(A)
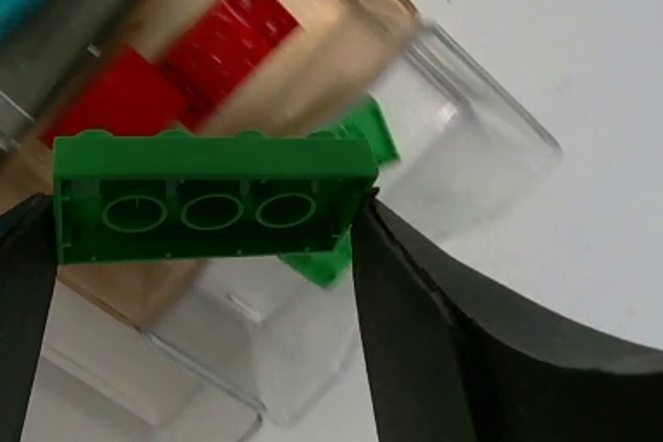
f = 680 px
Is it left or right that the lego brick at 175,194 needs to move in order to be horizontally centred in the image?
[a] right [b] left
a
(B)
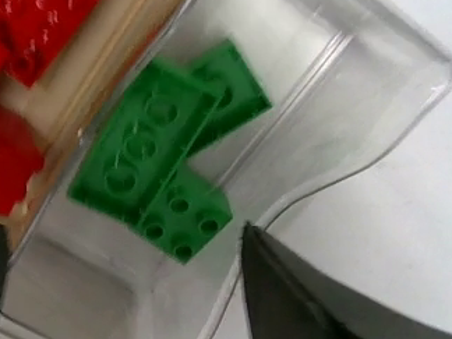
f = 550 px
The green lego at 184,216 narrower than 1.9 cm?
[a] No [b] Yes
a
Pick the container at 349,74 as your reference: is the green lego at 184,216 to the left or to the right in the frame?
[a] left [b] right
a
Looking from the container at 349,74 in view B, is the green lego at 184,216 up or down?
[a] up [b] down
b
